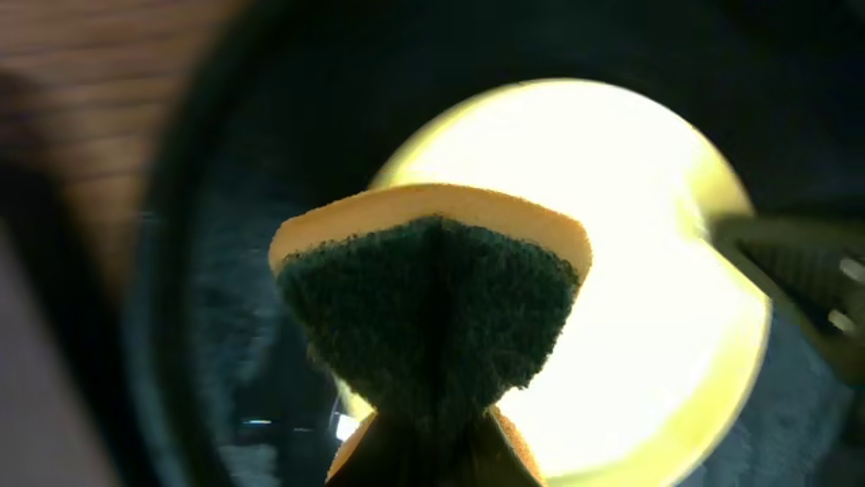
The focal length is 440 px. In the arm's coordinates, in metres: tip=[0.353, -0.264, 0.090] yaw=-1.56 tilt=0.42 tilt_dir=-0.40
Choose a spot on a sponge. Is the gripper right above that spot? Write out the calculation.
Sponge: at (431, 305)
Going straight down, the gripper lands at: (431, 400)
Gap right in the picture ≈ -0.004 m
Gap up in the picture ≈ 0.025 m
Picture right, in the arm's axes = (cos(yaw), sin(yaw)) = (cos(-1.56), sin(-1.56)) = (0.011, -1.000)
Picture up, in the arm's axes = (-sin(yaw), cos(yaw)) = (1.000, 0.011)
Move = gap right × picture right + gap up × picture up = -0.004 × (0.011, -1.000) + 0.025 × (1.000, 0.011) = (0.025, 0.004) m
New position = tip + move = (0.353, -0.264) + (0.025, 0.004) = (0.378, -0.260) m
Distance to move = √(0.025² + 0.004²) = 0.025 m
Lined up (within 0.02 m)? 0.025 ≥ 0.02, so no
